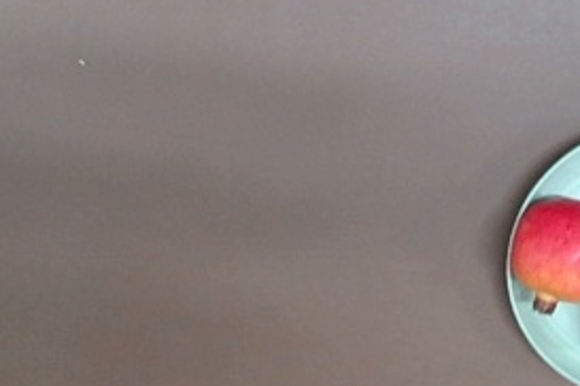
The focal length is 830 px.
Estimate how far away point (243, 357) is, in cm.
71.2
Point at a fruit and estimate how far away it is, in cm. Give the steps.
Location: (564, 240)
Edges: (560, 198), (560, 300)
Size in pixels = 300 - 198 = 102 px
True size ~ 7.4 cm
Depth = focal length * true size / size in pixels = 830 * 7.4 / 102 = 60.2 cm
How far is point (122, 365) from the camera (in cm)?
73.0
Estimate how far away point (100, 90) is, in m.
0.678
